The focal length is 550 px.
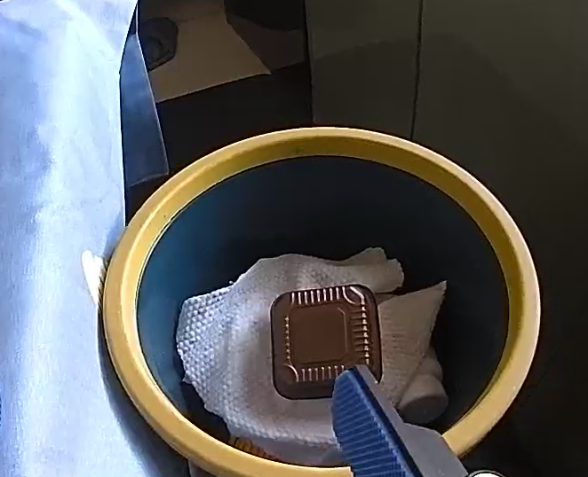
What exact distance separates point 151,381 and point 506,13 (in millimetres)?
523

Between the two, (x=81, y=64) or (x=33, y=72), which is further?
(x=81, y=64)

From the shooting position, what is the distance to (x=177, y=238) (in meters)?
0.33

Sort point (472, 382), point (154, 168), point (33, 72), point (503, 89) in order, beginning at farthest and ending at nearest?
point (154, 168) > point (503, 89) > point (33, 72) > point (472, 382)

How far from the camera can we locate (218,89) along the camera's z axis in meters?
1.53

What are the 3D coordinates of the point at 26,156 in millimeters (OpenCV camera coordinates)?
(-149, -48, 280)

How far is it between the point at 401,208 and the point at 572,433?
1.625ft

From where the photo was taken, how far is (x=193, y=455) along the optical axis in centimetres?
21.6

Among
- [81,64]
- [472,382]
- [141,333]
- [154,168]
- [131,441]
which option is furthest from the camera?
[154,168]

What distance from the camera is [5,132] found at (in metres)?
0.29

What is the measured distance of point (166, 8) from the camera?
1.82 meters

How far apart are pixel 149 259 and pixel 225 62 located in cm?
145.3

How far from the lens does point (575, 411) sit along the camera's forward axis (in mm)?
620

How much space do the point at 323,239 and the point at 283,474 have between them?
20.6cm

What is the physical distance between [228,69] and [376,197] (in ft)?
4.46

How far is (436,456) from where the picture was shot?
8.7 cm

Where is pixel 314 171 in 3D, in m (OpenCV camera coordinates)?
(0.014, -0.044, 0.363)

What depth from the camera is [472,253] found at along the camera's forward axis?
0.32 m

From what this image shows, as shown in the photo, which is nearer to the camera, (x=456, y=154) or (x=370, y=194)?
(x=370, y=194)

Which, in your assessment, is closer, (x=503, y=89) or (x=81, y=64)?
(x=81, y=64)

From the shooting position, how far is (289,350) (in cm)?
32.0

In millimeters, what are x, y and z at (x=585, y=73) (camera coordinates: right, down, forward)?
(290, -153, 457)

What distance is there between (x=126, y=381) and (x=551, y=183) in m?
0.51
